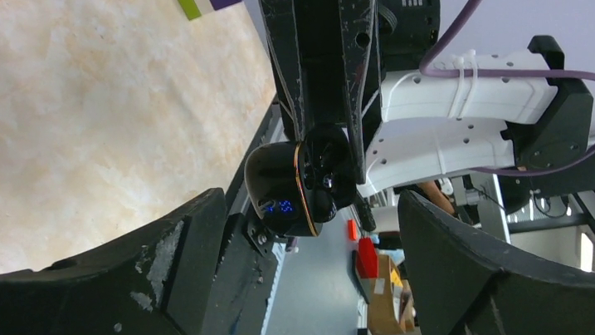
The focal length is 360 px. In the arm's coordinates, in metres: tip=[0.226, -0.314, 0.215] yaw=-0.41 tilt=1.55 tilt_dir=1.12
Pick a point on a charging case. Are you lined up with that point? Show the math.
Charging case: at (287, 191)
Going straight down, the gripper lands at: (5, 269)
Error right in the image: about 0.003 m
Error up in the image: about 0.009 m
Image right, in the arm's axes = (cos(yaw), sin(yaw)) = (cos(-0.41), sin(-0.41)) = (0.917, -0.399)
Image up, in the arm's axes = (-sin(yaw), cos(yaw)) = (0.399, 0.917)
Move = error right * image right + error up * image up = 0.003 * (0.917, -0.399) + 0.009 * (0.399, 0.917) = (0.006, 0.007) m
Goal = tip + move = (0.226, -0.314) + (0.006, 0.007) = (0.232, -0.307) m
Length of the move = sqrt(0.006^2 + 0.007^2) = 0.009 m
Lined up (within 0.02 m)? 0.009 < 0.02, so yes
